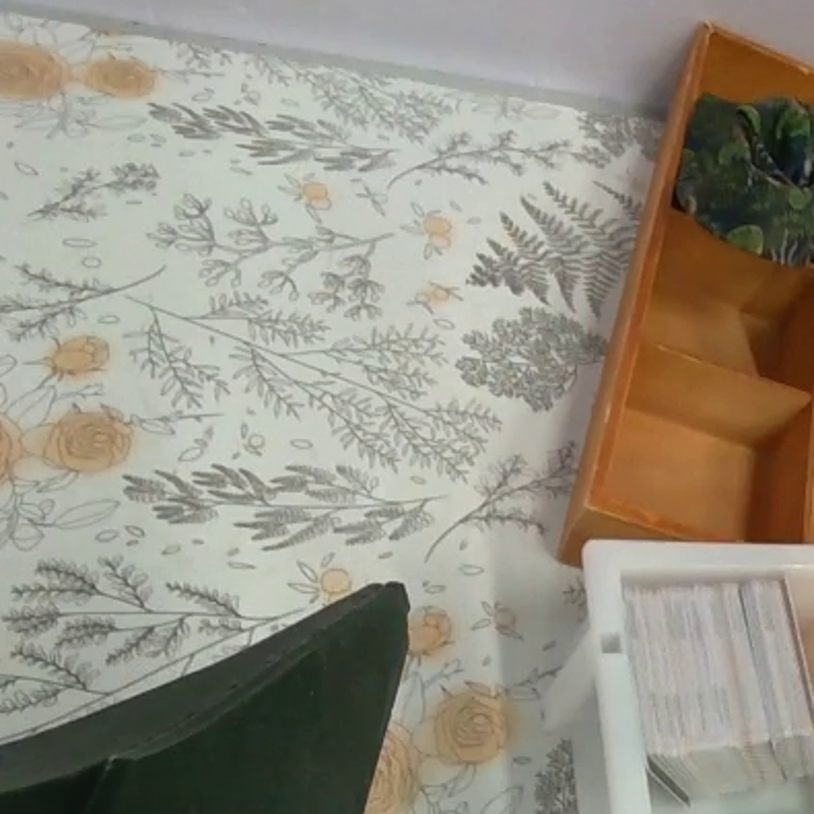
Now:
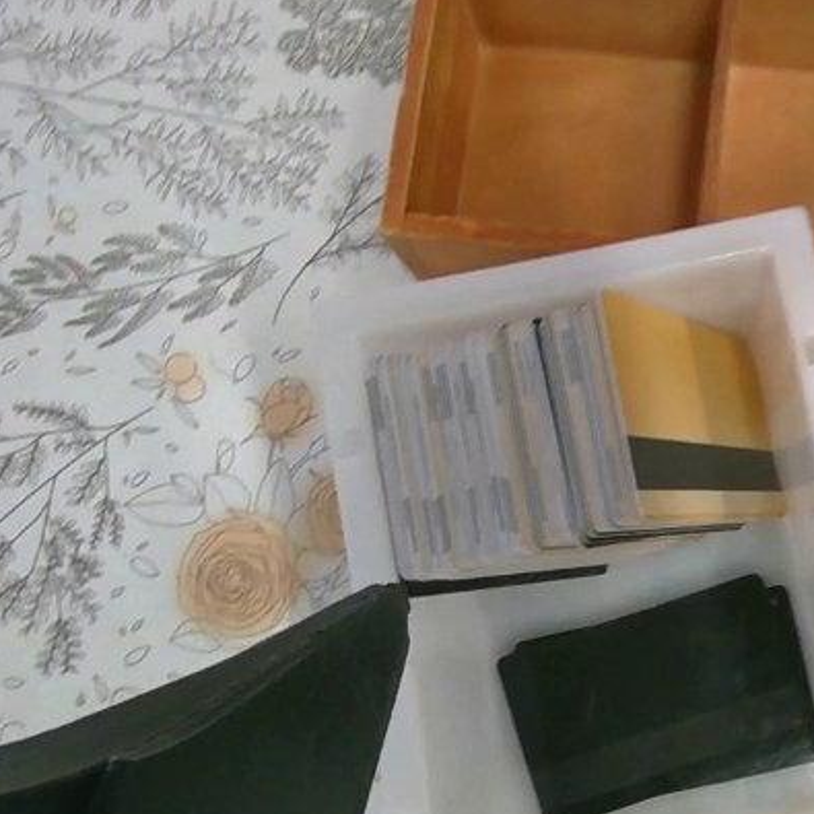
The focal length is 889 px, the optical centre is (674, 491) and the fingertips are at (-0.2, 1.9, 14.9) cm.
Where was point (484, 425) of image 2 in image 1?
[708, 648]
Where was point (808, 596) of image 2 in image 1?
out of view
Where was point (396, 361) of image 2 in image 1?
[646, 592]
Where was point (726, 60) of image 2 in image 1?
[808, 454]
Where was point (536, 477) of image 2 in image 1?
[744, 690]
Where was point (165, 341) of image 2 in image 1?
[326, 556]
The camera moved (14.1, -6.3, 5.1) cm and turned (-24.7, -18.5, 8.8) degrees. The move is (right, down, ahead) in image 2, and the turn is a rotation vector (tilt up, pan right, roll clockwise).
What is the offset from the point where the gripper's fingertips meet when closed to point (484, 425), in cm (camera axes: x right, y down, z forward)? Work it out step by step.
In image 1: (708, 648)
Lens distortion: small
With the camera's turn undone = (708, 648) rotated by (24.7, 18.5, -8.8) degrees = (1012, 221)
Disparity in x = 1012 − 484 = 528 px
Pixels from centre = 1012 − 674 = 338 px
Depth = (focal length × move right − pixels from centre × move ahead) ÷ disparity = (889 × 14.1 − 338 × 5.1) ÷ 528 = (12534.9 − 1723.8) ÷ 528 = 10811.1 ÷ 528 = 20.5 cm
Right of the camera = (x − centre x) × depth ÷ focal length = (484 − 674) × 20.5 ÷ 889 = -4.4 cm
Down from the camera = (y − centre y) × depth ÷ focal length = (425 − 491) × 20.5 ÷ 889 = -1.5 cm
Offset = (right, down, depth) − fingertips = (-4.4, -1.5, 20.5) − (-0.2, 1.9, 14.9) = (-4.2, -3.4, 5.6) cm
Would the fingertips close on that exact spot? no
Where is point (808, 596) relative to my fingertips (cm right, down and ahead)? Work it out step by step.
In image 1: out of view, so can't triangulate
Depth ≈ 26.8 cm
Right of the camera = (x − centre x) × depth ÷ focal length = (808 − 674) × 26.8 ÷ 889 = 4.0 cm
Down from the camera = (y − centre y) × depth ÷ focal length = (596 − 491) × 26.8 ÷ 889 = 3.2 cm
Offset = (right, down, depth) − fingertips = (4.0, 3.2, 26.8) − (-0.2, 1.9, 14.9) = (4.2, 1.3, 11.9) cm
Would the fingertips close on that exact spot? no
